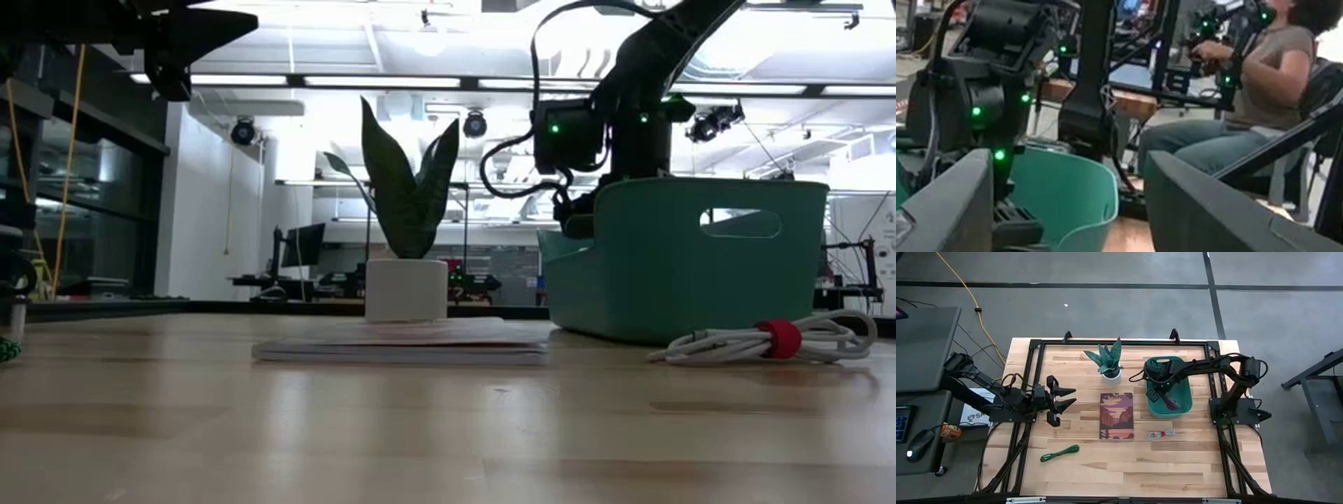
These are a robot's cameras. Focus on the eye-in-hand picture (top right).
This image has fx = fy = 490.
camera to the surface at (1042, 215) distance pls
~60.6 centimetres

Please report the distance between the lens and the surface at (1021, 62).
~39.1 centimetres

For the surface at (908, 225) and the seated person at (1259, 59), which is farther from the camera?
The seated person at (1259, 59)

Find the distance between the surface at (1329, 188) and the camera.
~74.5 centimetres

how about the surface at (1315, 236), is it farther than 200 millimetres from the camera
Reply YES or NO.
NO

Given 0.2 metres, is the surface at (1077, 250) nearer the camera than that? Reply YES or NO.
NO

